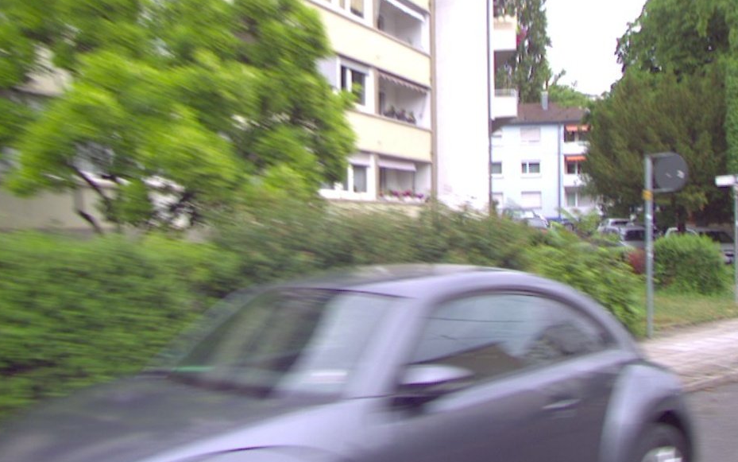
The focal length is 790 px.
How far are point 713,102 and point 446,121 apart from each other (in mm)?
9970

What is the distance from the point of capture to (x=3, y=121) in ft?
34.2

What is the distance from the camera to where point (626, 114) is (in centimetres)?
3045

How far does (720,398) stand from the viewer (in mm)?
8564

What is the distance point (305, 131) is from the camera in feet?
41.6

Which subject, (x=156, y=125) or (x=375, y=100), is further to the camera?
(x=375, y=100)

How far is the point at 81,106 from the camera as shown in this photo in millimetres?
8278

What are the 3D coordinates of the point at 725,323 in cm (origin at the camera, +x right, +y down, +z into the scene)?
(656, 166, 1506)

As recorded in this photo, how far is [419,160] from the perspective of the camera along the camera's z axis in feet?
101

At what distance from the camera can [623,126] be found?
3266cm

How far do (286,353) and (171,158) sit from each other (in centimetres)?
460

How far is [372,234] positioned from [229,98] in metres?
2.43

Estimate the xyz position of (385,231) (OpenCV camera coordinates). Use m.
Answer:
(0.18, 0.02, 9.14)

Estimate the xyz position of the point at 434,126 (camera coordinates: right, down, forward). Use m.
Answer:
(2.44, -3.86, 30.63)

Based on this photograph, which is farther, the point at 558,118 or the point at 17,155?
the point at 558,118

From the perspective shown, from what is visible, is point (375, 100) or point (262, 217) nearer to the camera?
point (262, 217)

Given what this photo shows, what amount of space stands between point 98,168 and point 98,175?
0.68 meters

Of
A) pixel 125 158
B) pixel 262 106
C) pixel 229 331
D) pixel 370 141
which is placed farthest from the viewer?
pixel 370 141

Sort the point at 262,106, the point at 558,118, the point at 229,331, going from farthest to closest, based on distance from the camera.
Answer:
1. the point at 558,118
2. the point at 262,106
3. the point at 229,331

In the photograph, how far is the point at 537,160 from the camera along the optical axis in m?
72.7

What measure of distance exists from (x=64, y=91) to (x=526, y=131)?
66822 millimetres

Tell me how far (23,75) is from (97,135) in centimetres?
468

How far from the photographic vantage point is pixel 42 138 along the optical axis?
8747 millimetres
